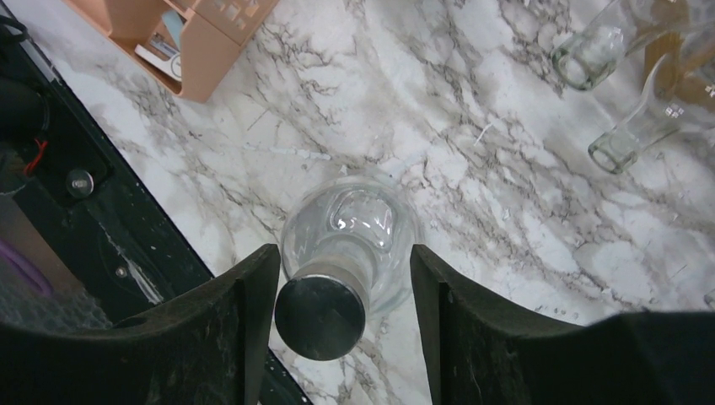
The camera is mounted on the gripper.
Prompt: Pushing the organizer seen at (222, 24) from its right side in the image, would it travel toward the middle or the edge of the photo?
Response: The edge.

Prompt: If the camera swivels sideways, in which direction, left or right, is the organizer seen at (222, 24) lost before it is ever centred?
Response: Right.

